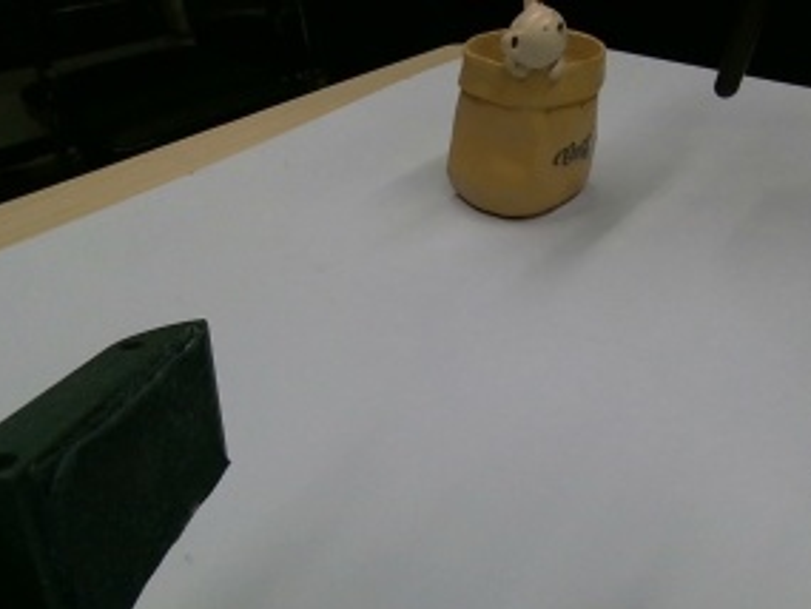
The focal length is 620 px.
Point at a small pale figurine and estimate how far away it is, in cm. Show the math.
Pixel: (533, 38)
Opposite edges: (505, 36), (564, 41)
Apparent span = sqrt((564 - 505)^2 + (41 - 36)^2) = 59 px
Real span ≈ 2.7 cm
Distance from the camera = focal length * real span / apparent span = 620 * 2.7 / 59 = 28.4 cm
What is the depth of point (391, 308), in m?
0.276
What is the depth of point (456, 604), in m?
0.173
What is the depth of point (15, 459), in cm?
6.0
